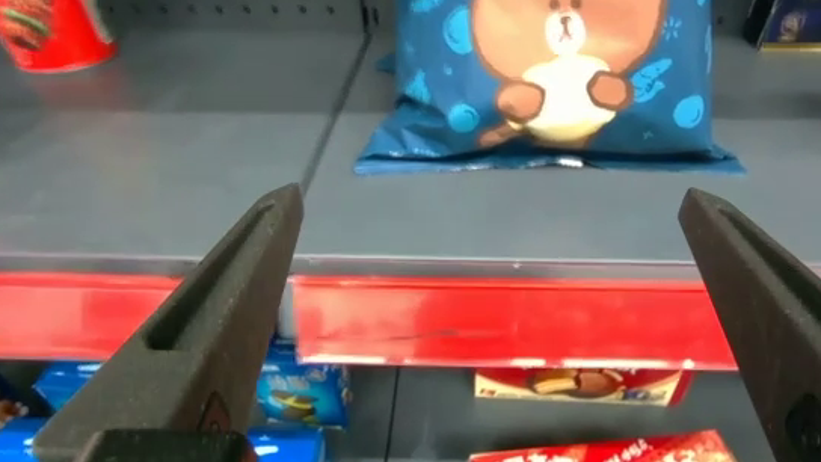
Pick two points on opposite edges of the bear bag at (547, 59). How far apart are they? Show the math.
Actual size ≈ 14.7 cm
Edge pixels: (396, 59), (711, 59)
Apparent size = 711 - 396 = 315 px
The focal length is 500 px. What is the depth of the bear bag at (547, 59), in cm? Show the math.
Distance from the camera = focal length · actual size / apparent size = 500 · 14.7 / 315 = 23.3 cm
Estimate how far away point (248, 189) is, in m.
0.249
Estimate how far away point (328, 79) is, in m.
0.338
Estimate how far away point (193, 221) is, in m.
0.232
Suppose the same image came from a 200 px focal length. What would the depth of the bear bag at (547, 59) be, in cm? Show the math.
Distance from the camera = focal length · actual size / apparent size = 200 · 14.7 / 315 = 9.3 cm
